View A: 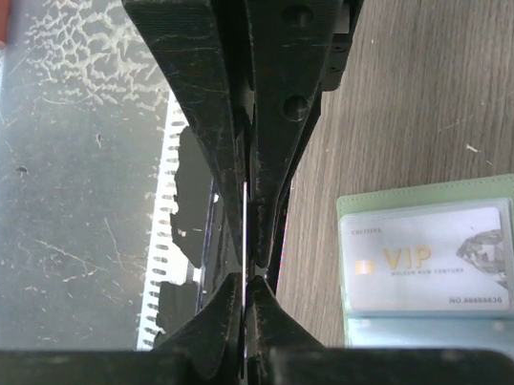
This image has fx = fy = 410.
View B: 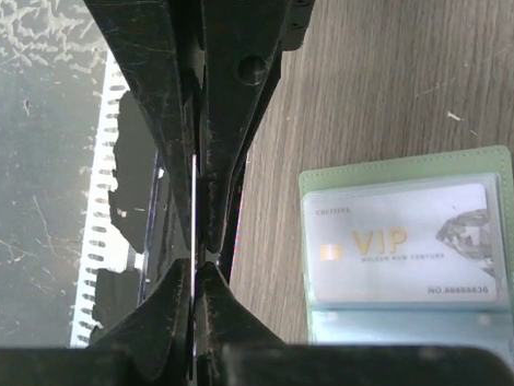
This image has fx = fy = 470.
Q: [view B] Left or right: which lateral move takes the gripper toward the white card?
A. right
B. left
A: A
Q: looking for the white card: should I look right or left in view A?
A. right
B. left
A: A
